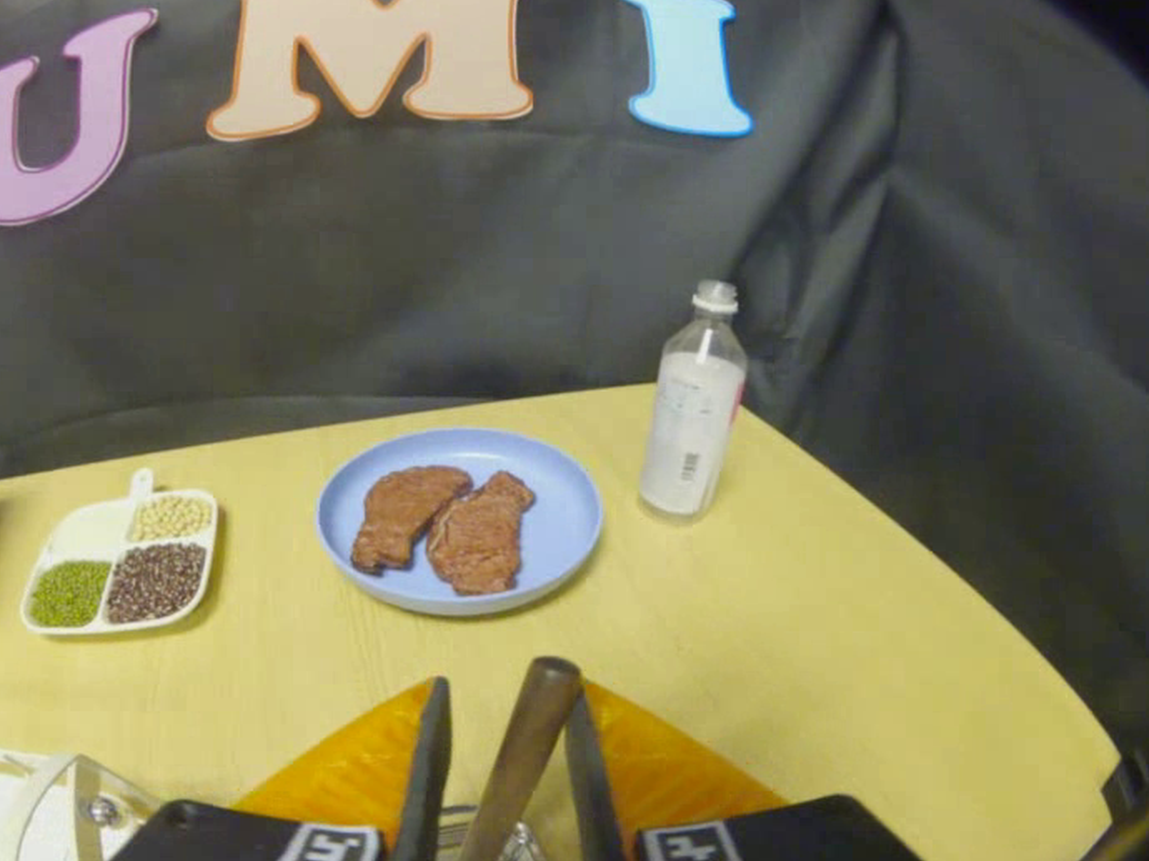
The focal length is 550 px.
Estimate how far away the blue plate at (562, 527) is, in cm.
41.8
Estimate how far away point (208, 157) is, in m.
0.446
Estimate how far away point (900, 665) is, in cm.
29.1
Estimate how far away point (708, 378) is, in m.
0.382
